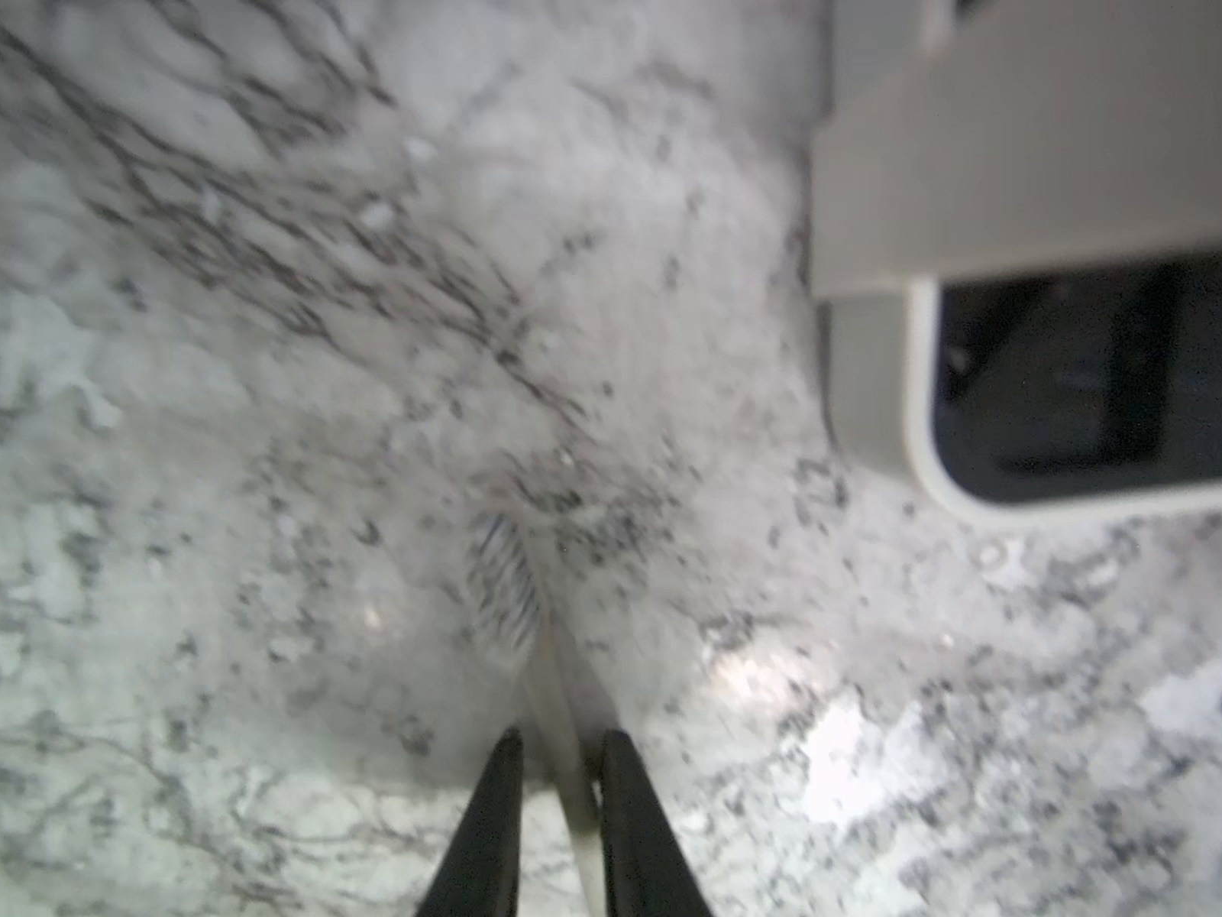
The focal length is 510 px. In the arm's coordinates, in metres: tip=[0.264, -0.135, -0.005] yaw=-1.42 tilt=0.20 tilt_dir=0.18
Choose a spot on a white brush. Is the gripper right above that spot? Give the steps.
White brush: pixel (538, 657)
Going straight down, the gripper lands at: (552, 757)
Offset right in the picture ~ -0.002 m
Offset up in the picture ~ 0.027 m
Picture right, in the arm's axes = (cos(yaw), sin(yaw)) = (cos(-1.42), sin(-1.42)) = (0.150, -0.989)
Picture up, in the arm's axes = (-sin(yaw), cos(yaw)) = (0.989, 0.150)
Move = offset right * picture right + offset up * picture up = -0.002 * (0.150, -0.989) + 0.027 * (0.989, 0.150) = (0.026, 0.006) m
Goal = tip + move = (0.264, -0.135) + (0.026, 0.006) = (0.290, -0.129) m
Distance to move = sqrt(0.026**2 + 0.006**2) = 0.027 m
Lined up (within 0.02 m)? 0.027 >= 0.02, so no
